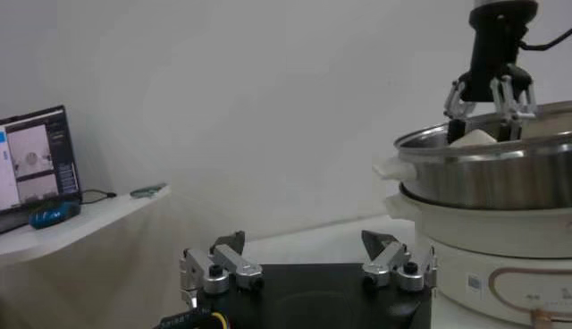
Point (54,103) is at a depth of 80.9 cm.
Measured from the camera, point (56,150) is 74.2 cm away.
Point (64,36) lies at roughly 77.8 cm from the camera.
